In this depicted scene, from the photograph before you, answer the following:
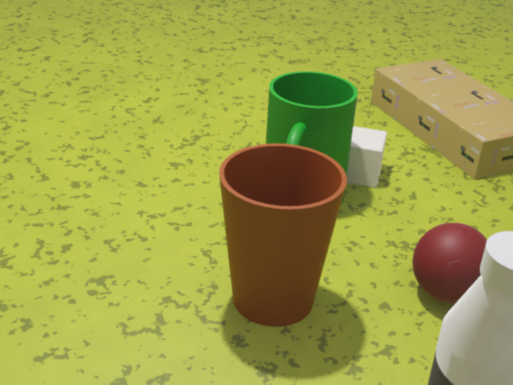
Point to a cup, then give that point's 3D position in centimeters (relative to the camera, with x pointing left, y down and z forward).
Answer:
(276, 235), at (-1.2, 2.6, 44.9)

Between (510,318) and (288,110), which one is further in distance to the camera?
(288,110)

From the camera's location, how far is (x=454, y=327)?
332 millimetres

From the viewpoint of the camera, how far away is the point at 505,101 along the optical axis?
0.735 meters

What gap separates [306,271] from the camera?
0.475 meters

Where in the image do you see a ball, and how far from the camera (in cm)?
(448, 261), 49.7 cm

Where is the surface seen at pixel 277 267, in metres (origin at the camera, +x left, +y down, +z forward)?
(-0.013, 0.047, 0.466)

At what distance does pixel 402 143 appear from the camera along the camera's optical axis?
0.735 metres

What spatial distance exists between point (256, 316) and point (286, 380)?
5.4 centimetres

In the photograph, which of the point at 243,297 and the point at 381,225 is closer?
the point at 243,297

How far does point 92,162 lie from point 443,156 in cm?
33.0

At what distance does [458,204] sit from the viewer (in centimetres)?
64.4

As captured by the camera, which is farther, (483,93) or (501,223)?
(483,93)

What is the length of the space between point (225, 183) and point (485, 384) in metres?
0.200

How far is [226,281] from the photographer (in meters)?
0.538

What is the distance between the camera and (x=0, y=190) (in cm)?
62.7

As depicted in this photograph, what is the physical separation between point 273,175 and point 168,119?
0.892 ft

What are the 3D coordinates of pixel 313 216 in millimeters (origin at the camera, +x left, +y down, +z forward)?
(-34, 15, 445)

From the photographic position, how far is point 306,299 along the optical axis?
0.495 metres
